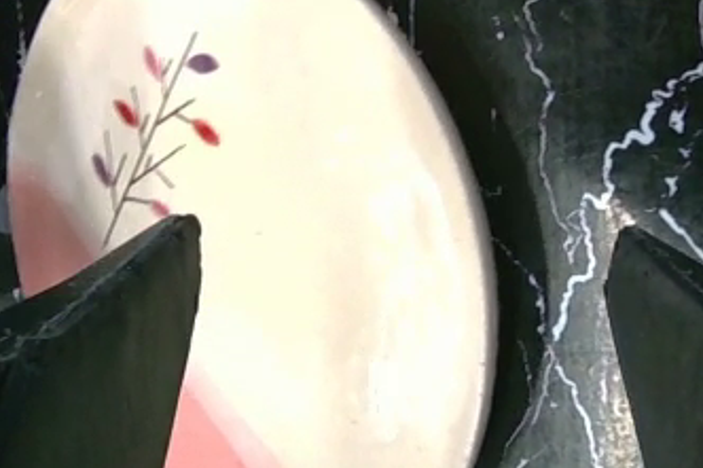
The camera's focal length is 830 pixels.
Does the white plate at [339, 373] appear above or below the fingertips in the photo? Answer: Below
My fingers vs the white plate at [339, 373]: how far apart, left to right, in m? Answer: Left 0.017 meters
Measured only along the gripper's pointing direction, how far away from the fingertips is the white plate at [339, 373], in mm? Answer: 16 millimeters
